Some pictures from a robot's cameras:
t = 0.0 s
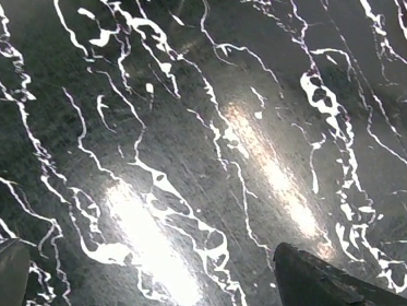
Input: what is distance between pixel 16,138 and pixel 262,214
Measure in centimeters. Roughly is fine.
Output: 19 cm.
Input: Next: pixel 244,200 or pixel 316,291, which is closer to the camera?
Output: Pixel 316,291.
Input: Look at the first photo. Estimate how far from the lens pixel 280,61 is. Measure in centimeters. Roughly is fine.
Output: 37 cm.
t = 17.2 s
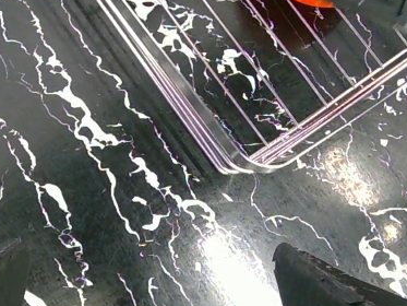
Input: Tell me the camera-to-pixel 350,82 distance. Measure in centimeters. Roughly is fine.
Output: 38 cm.
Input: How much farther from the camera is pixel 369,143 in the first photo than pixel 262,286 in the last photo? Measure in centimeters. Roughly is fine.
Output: 6 cm.
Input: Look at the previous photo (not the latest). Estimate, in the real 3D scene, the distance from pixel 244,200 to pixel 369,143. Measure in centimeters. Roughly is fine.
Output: 13 cm.
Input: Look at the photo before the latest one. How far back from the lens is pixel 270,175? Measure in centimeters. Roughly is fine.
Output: 34 cm.
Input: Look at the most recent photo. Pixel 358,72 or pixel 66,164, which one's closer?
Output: Pixel 66,164.
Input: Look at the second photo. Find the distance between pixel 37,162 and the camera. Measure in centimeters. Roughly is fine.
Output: 32 cm.
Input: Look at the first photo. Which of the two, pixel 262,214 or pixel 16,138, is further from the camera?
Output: Pixel 262,214.
